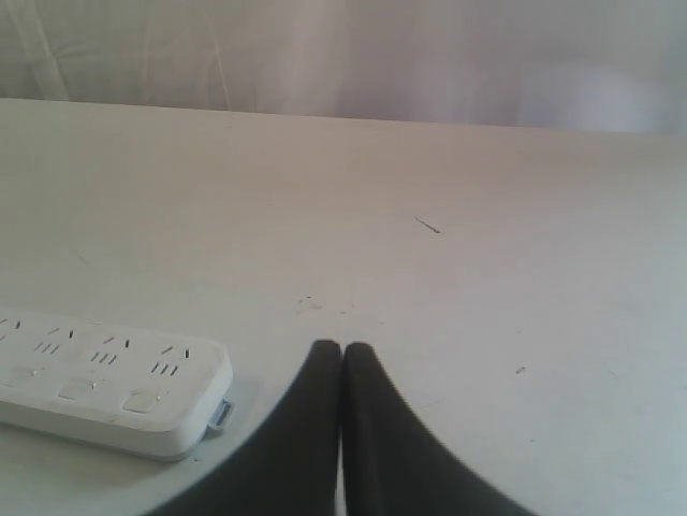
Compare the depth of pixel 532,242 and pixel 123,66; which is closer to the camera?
Pixel 532,242
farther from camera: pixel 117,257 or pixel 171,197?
Pixel 171,197
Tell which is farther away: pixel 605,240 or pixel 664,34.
Pixel 664,34
